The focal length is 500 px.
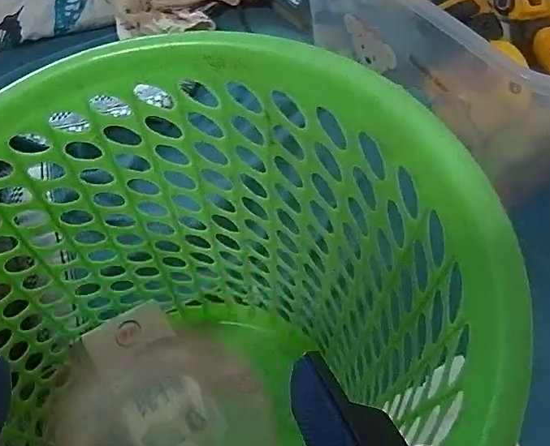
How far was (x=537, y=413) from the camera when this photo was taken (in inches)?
17.50

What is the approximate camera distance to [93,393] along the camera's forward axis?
271 mm

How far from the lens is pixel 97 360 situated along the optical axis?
0.282m

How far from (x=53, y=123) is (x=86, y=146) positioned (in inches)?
0.95

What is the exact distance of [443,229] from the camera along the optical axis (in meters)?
0.178

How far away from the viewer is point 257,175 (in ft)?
0.888

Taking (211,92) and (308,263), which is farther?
(308,263)

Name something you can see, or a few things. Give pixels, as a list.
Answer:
- clear toy bin (472, 16)

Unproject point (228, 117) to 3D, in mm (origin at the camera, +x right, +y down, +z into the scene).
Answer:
(-22, -52, 246)

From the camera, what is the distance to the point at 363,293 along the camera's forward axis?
26.4 centimetres

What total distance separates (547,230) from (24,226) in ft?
1.955

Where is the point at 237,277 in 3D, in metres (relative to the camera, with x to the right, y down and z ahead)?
(-0.026, 0.038, 0.347)

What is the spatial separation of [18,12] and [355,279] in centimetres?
90.0

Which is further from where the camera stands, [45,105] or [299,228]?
[299,228]

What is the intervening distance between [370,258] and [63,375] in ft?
0.637

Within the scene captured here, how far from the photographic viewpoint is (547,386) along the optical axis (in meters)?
0.461

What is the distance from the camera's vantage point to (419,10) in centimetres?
44.6

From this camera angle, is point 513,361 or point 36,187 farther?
point 36,187
